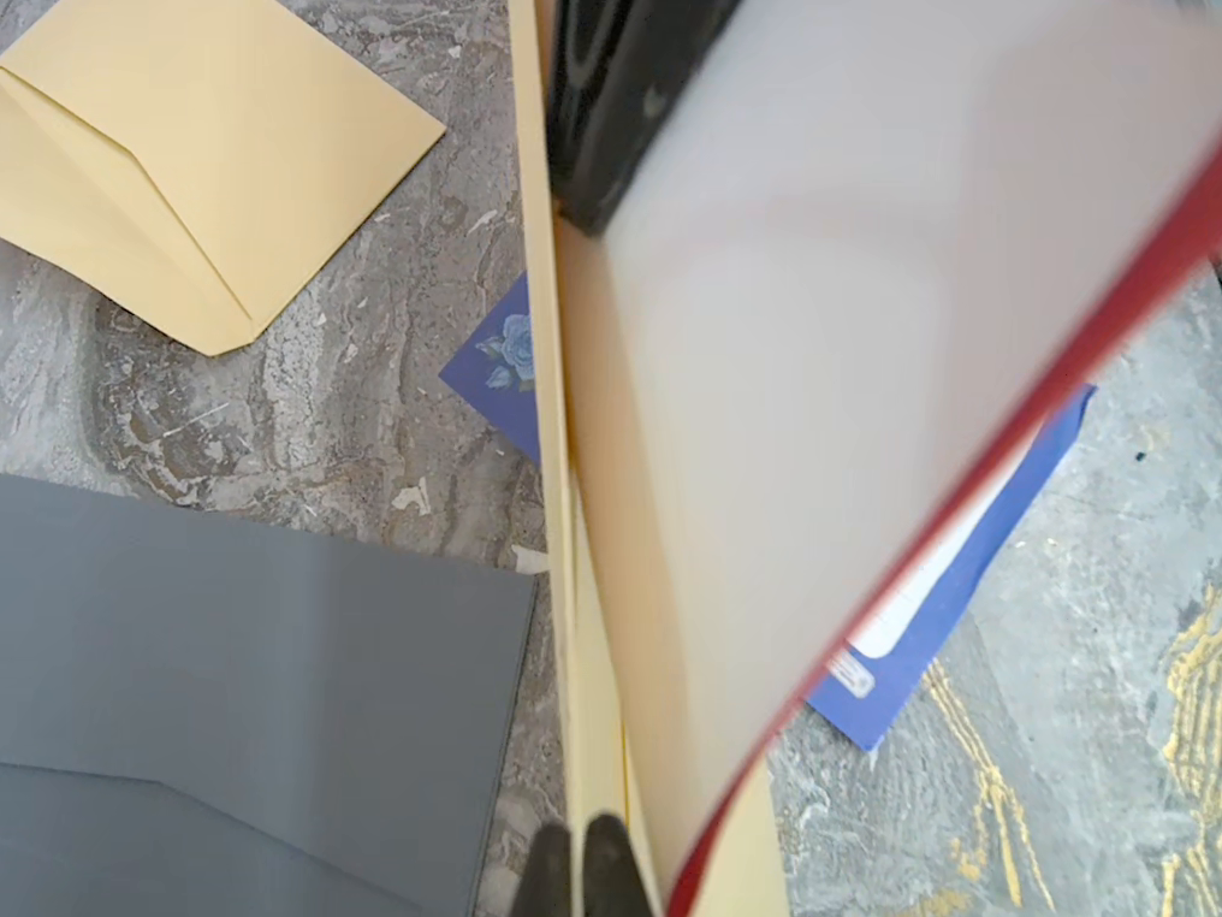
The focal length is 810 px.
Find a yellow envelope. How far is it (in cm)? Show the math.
Position in the image: (182, 145)
Endpoints: (71, 271), (273, 0)
Apparent size = √((273 - 71)² + (271 - 0)²) = 338 px
Actual size ≈ 14.4 cm
Depth = focal length × actual size / apparent size = 810 × 14.4 / 338 = 34.5 cm
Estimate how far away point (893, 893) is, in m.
0.21
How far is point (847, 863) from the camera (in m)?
0.22
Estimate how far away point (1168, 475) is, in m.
0.23
